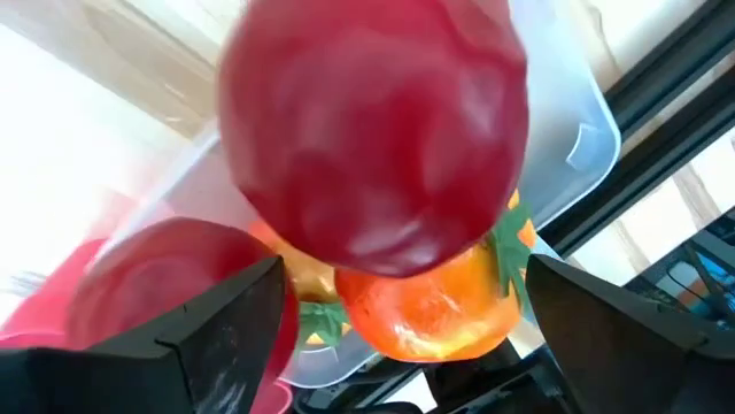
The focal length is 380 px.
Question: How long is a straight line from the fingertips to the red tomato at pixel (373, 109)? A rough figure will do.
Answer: approx. 2 inches

